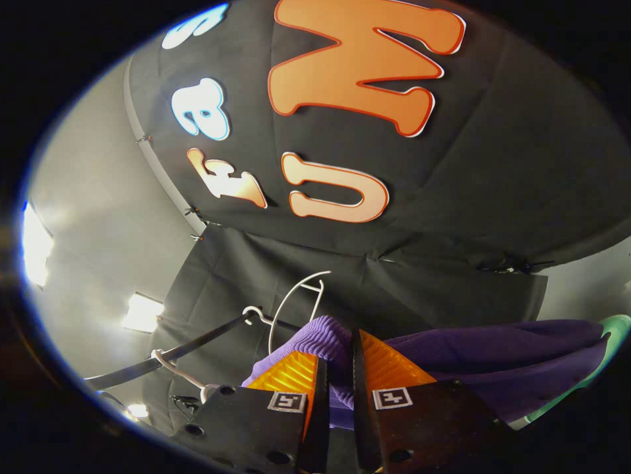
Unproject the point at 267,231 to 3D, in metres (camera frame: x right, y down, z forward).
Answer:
(-0.237, -0.032, 1.017)

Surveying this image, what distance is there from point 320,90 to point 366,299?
36.79 inches

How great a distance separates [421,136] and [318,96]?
0.226 metres

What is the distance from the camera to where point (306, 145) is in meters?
0.469

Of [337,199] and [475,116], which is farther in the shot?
[337,199]

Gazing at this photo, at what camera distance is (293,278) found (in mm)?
1008

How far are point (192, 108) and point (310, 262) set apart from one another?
3.033 feet

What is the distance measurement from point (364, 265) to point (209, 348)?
90.8 cm

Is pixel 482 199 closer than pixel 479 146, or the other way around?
pixel 479 146

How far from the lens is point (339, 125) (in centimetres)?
38.8

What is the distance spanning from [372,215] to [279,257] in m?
0.605

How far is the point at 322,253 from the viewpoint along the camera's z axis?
1.099 meters

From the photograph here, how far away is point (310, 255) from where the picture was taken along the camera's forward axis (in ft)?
3.565

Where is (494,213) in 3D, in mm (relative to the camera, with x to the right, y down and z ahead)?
(498, -80, 431)

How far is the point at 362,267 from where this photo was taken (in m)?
1.046

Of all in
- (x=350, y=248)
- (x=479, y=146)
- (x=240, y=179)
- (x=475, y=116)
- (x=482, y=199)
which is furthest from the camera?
(x=350, y=248)

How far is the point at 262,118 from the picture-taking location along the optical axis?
0.425m

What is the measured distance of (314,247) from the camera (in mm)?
1112

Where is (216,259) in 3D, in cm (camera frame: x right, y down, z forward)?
(-54.7, 13.7, 107.0)

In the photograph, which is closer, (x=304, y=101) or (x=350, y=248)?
(x=304, y=101)

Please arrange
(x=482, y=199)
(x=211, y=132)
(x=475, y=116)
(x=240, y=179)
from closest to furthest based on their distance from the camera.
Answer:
(x=475, y=116)
(x=482, y=199)
(x=211, y=132)
(x=240, y=179)

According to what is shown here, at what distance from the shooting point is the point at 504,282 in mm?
727

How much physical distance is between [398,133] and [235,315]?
99.0cm
